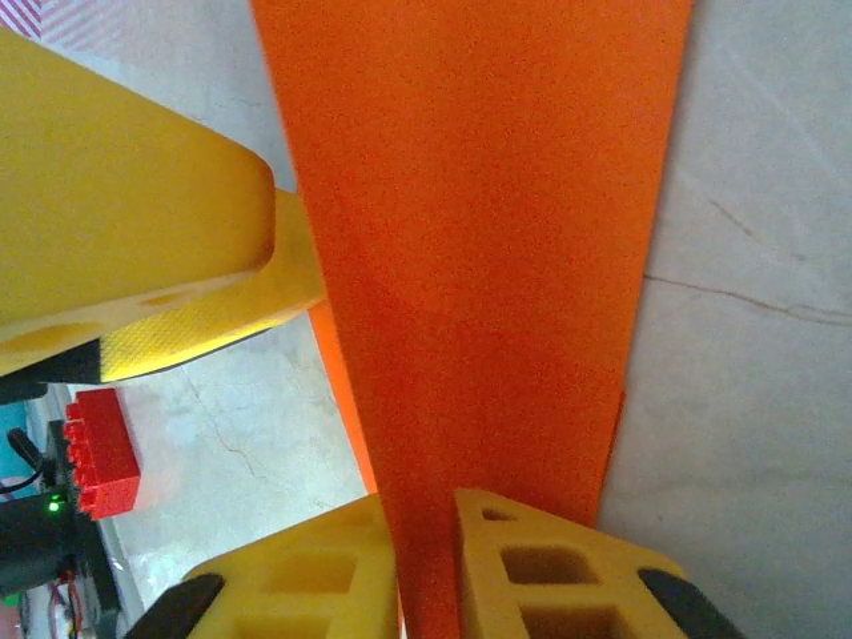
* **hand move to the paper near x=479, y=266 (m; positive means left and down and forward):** -0.01, -0.04, 0.02
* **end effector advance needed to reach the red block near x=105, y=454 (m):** 0.14
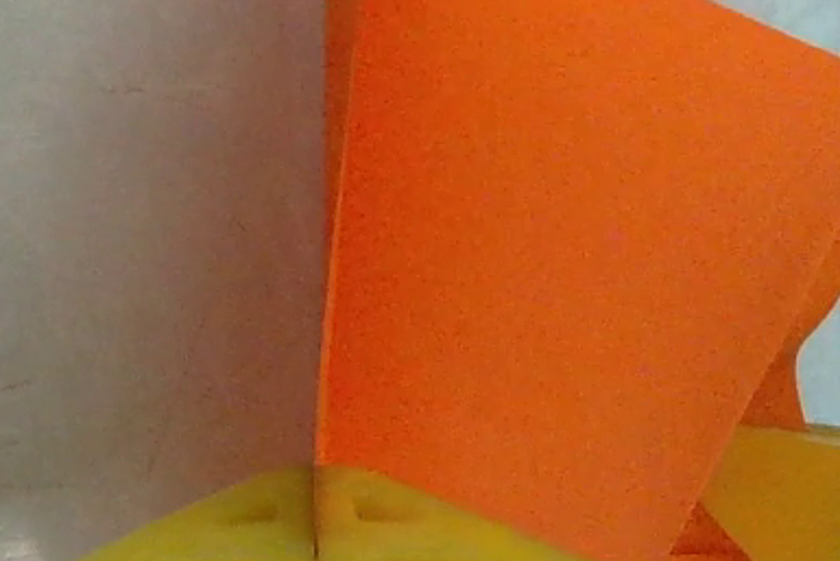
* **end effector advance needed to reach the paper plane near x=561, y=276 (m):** 0.05
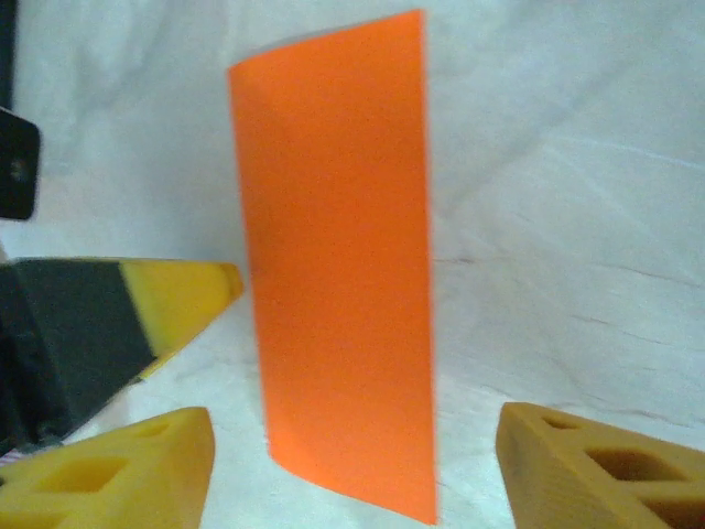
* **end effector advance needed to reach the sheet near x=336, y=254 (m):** 0.10
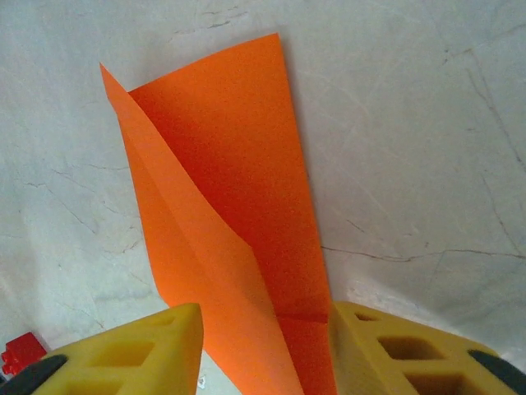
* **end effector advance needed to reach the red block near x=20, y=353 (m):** 0.12
